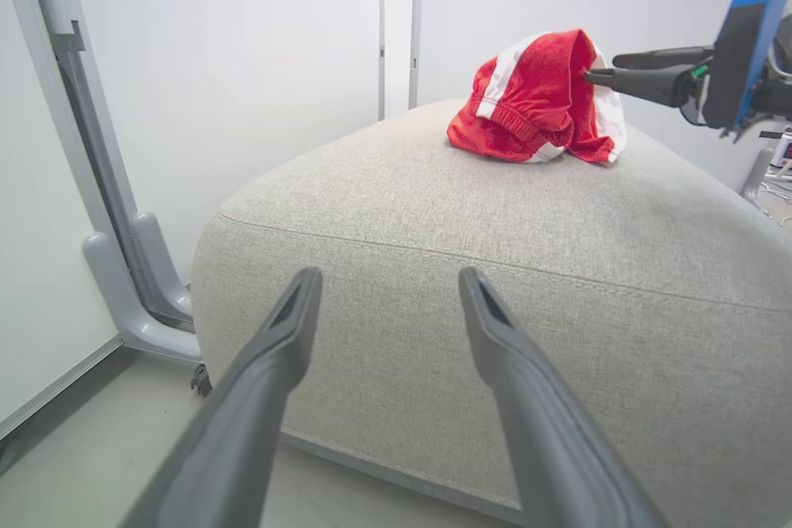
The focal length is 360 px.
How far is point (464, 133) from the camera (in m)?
0.376
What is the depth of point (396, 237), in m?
0.270
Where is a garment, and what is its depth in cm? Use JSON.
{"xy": [536, 114], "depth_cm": 31.8}
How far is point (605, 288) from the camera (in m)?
0.226
